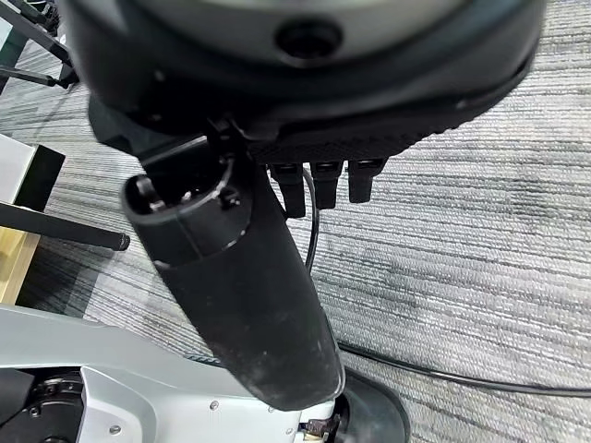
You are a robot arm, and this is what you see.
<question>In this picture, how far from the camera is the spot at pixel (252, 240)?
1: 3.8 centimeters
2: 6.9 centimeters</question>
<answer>2: 6.9 centimeters</answer>
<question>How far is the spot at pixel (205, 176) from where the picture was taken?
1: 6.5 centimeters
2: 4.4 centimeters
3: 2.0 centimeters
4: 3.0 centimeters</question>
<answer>1: 6.5 centimeters</answer>
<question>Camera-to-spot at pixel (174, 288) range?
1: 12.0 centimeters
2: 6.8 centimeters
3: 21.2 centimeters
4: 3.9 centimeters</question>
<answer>2: 6.8 centimeters</answer>
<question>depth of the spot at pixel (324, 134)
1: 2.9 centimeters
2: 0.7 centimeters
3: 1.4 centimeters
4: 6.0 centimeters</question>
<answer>4: 6.0 centimeters</answer>
